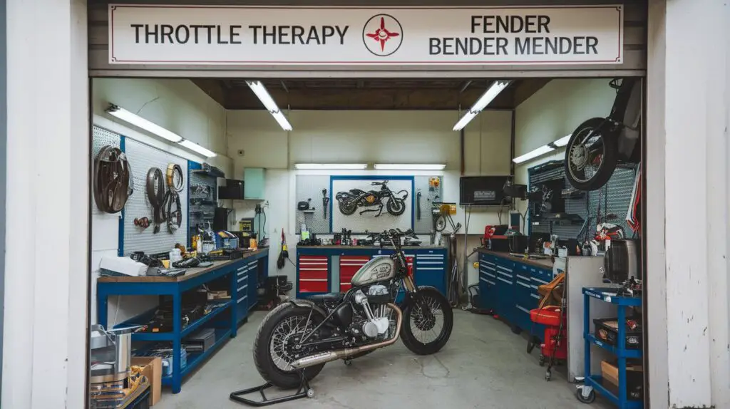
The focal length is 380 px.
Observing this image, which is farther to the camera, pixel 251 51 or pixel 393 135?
pixel 393 135

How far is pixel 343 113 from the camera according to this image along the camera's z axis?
6.76 m

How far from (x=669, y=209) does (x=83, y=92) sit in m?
3.01

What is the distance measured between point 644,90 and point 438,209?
459 cm

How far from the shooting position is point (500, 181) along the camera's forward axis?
6.49 metres

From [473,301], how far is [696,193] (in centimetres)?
447

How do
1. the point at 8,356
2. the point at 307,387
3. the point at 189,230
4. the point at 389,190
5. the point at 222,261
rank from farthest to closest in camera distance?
the point at 389,190
the point at 189,230
the point at 222,261
the point at 307,387
the point at 8,356

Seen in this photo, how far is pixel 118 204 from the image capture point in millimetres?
3264

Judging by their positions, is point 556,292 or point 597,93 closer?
point 556,292

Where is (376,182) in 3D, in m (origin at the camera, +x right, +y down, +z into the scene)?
(0.20, -0.38, 6.61)

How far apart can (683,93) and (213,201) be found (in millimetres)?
5432

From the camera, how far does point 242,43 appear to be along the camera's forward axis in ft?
6.41

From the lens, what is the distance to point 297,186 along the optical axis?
21.9ft

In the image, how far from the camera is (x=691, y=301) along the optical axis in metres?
1.89

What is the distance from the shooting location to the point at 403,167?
244 inches

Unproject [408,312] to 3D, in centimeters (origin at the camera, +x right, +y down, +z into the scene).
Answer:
(44, 108, 382)

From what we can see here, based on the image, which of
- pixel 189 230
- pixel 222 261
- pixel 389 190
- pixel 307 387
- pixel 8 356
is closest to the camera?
pixel 8 356

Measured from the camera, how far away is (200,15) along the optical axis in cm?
195

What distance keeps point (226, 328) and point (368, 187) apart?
328cm

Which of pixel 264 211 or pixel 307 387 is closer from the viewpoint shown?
pixel 307 387

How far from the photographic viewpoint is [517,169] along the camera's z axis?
648 cm

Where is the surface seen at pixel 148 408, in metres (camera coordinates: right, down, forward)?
(-1.52, 1.44, 2.68)

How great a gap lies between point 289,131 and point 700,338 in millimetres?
6050
